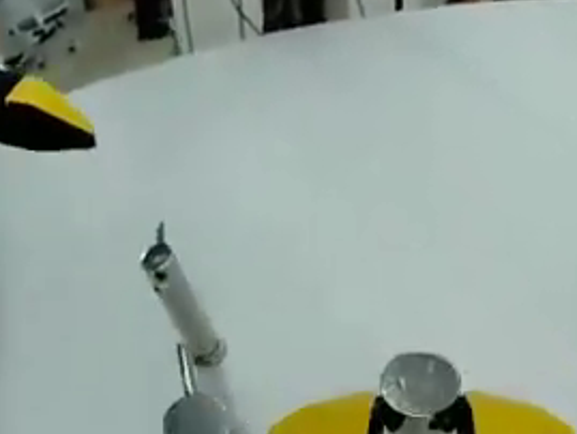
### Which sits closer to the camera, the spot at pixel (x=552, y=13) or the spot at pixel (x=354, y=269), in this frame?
spot at pixel (x=354, y=269)

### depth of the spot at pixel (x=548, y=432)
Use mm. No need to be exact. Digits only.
78

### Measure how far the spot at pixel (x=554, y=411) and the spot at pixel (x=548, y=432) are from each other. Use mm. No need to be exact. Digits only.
92

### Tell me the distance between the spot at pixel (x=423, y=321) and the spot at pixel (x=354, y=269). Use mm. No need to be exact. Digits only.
47

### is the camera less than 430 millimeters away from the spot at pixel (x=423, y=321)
yes

